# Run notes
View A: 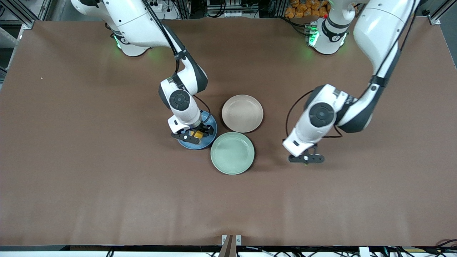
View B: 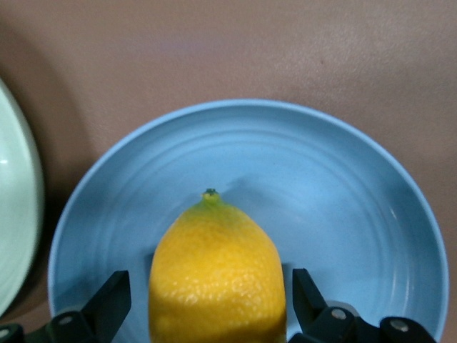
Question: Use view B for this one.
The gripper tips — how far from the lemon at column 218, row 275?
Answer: around 6.8 centimetres

